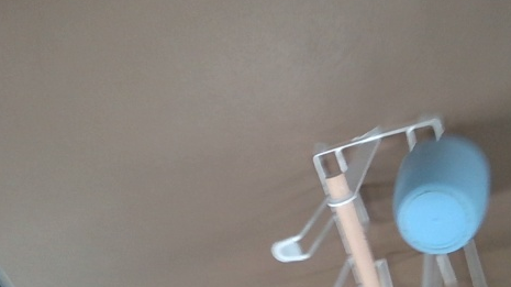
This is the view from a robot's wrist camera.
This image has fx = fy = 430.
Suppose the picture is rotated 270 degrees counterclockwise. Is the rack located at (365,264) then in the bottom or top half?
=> Bottom
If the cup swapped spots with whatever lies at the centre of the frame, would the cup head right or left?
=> Left
